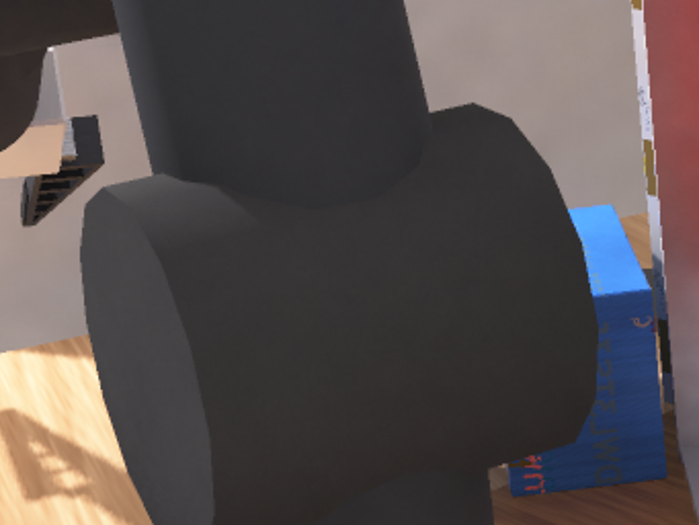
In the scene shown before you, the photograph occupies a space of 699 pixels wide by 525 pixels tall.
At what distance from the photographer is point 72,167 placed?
1.010 meters

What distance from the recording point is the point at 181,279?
1.753 ft

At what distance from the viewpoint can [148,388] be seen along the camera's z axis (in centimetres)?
57.4

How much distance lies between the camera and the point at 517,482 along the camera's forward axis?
0.885 meters

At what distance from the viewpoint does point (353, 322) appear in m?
0.543

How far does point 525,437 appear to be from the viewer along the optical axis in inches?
22.96
